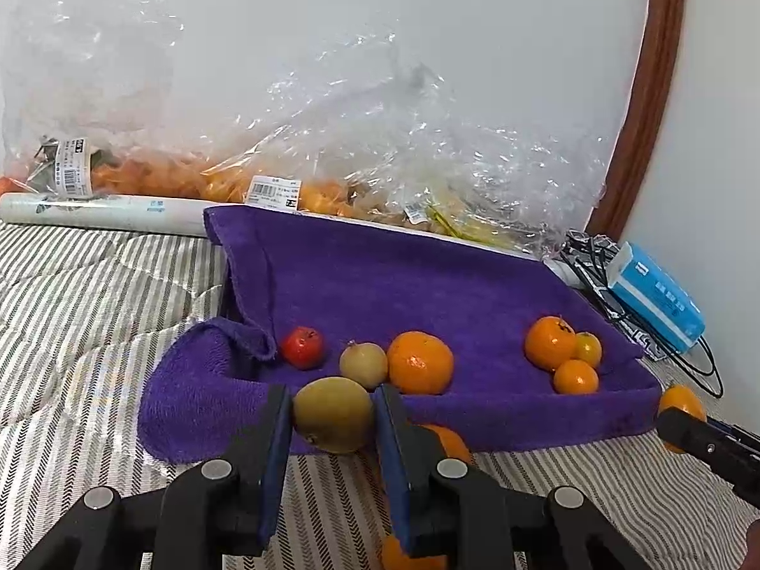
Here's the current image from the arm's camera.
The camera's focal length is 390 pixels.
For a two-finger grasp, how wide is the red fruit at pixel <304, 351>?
about 1.0 in

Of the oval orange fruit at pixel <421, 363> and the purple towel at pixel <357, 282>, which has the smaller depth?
the oval orange fruit

